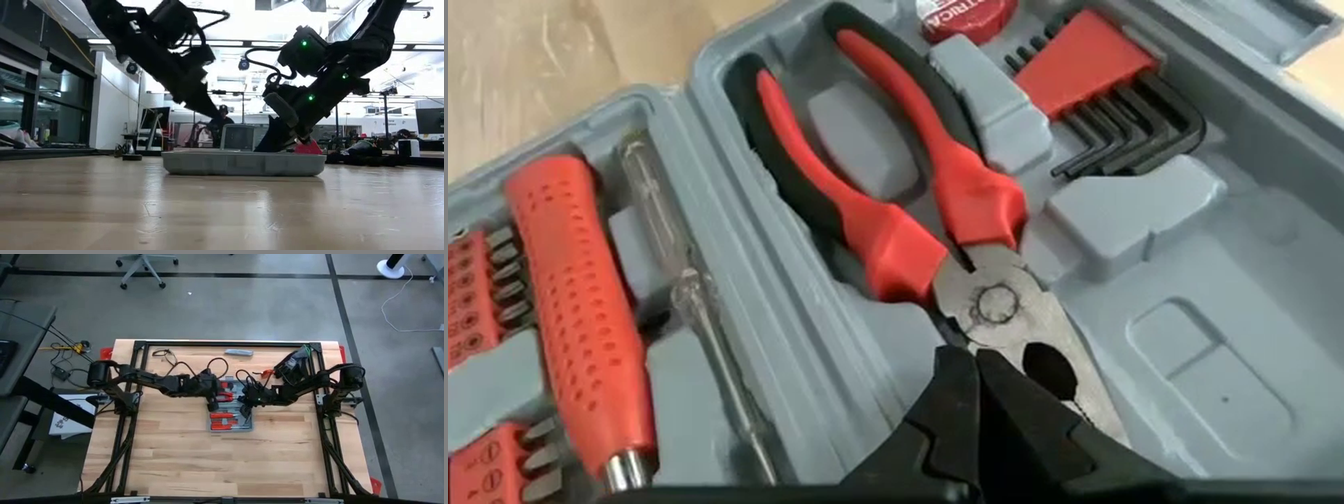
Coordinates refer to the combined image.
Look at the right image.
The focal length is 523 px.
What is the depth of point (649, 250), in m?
0.135
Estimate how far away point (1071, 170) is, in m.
0.134
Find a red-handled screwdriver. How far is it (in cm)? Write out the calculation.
Location: (577, 313)
Edges: (541, 334), (633, 313)
Apparent size = √((633 − 541)² + (334 − 313)²) = 94 px
Real size ≈ 2.2 cm
Depth = focal length × real size / apparent size = 523 × 2.2 / 94 = 12.2 cm
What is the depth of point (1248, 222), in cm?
12.8
